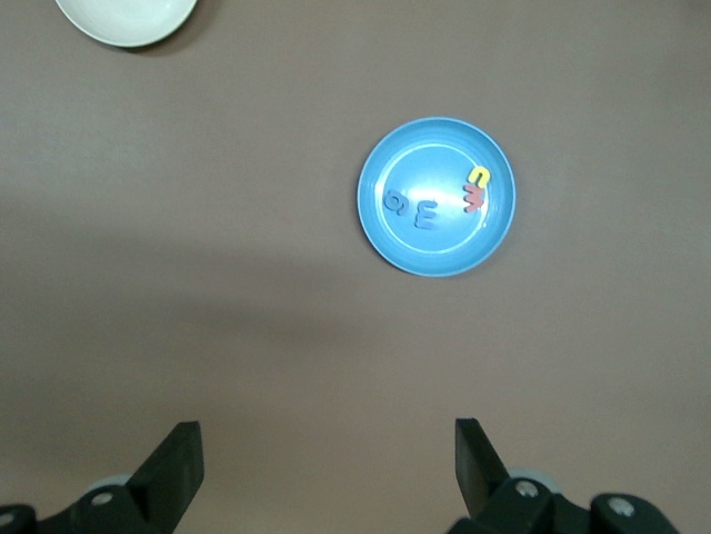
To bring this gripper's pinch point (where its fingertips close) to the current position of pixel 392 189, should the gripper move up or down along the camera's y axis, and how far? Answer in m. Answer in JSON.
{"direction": "up", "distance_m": 0.161}

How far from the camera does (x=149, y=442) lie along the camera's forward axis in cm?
60.5

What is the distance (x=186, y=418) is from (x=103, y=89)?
1.498 feet

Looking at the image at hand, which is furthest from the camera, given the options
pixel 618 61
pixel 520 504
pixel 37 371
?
pixel 37 371

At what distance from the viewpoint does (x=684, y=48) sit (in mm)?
525

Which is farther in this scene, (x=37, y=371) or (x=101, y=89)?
(x=37, y=371)

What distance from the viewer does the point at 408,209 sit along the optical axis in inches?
21.81

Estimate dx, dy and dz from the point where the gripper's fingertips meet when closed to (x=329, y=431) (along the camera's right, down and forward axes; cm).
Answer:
(-2.9, 16.4, 42.9)

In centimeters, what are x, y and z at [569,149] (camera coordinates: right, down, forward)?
(26.8, -15.1, 54.3)

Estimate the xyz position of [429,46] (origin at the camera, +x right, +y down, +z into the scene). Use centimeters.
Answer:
(9.0, -28.0, 53.8)

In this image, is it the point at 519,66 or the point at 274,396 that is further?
the point at 274,396

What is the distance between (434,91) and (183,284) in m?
0.416

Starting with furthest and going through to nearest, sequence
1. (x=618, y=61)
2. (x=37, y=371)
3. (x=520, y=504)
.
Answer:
(x=37, y=371) > (x=618, y=61) > (x=520, y=504)

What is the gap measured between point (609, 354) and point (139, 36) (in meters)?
0.736

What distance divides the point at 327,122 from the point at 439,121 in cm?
14.2

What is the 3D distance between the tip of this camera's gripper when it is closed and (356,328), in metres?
0.414

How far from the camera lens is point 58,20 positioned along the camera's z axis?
21.75 inches

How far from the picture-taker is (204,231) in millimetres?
573

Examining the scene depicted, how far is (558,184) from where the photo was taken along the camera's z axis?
0.548 metres

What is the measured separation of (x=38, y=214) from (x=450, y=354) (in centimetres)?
59.0

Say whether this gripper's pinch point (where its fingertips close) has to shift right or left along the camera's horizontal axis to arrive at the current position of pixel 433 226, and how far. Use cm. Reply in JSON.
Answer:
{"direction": "right", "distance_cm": 10.8}

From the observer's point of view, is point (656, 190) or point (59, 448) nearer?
point (656, 190)

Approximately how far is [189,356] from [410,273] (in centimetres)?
32.3

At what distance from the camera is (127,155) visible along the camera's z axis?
1.859ft

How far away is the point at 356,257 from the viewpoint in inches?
22.37

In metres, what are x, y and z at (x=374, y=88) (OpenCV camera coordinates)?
(0.021, -0.230, 0.546)

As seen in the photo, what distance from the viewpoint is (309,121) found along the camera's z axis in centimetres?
55.4
